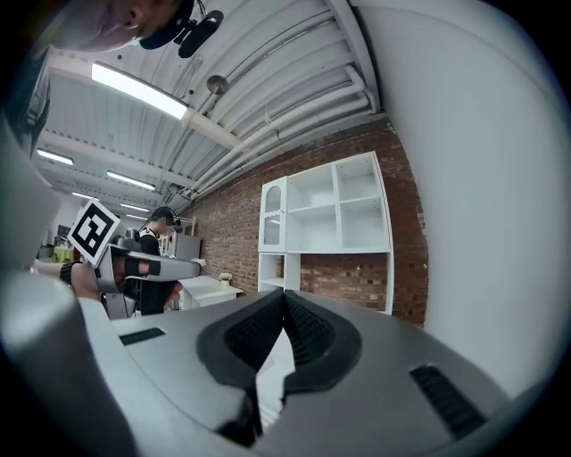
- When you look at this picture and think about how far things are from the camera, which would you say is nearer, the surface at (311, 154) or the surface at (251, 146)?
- the surface at (311, 154)
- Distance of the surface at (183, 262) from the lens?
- 0.15 m
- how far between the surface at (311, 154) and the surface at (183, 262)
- 1.63 m
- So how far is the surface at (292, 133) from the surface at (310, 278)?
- 1.54 m
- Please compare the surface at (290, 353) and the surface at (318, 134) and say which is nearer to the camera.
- the surface at (290, 353)
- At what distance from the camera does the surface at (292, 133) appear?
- 1.32 m
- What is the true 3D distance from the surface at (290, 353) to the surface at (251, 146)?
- 2.16 m
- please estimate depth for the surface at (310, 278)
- 1.20 m
